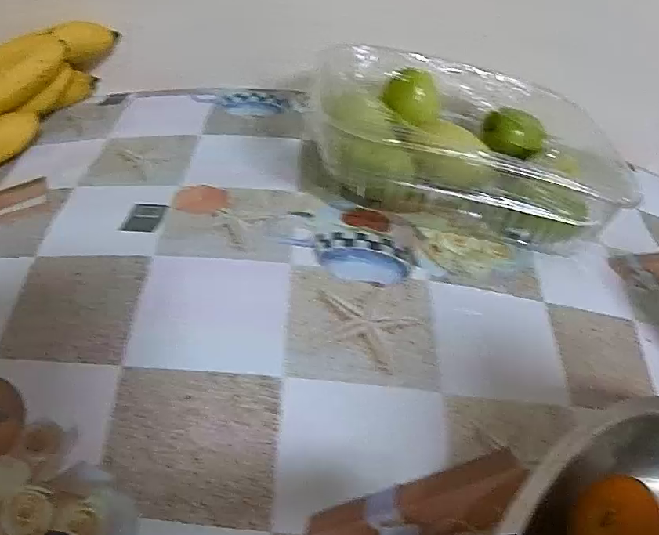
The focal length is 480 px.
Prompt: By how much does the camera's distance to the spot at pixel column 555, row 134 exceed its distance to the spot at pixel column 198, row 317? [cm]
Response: 11.3 centimetres

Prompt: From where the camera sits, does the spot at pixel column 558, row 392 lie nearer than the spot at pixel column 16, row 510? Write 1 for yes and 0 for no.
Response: 0

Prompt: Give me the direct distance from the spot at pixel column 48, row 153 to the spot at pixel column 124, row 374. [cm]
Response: 20.6 centimetres

